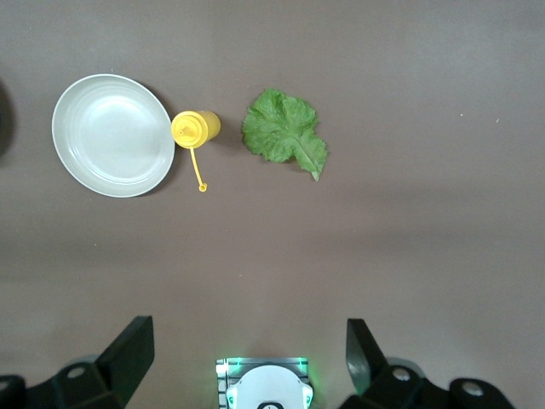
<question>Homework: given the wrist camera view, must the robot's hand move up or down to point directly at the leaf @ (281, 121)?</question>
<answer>up</answer>
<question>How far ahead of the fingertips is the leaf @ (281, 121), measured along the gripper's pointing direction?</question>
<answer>40.0 centimetres</answer>
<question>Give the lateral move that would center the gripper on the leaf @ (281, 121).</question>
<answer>right: 2.6 centimetres</answer>
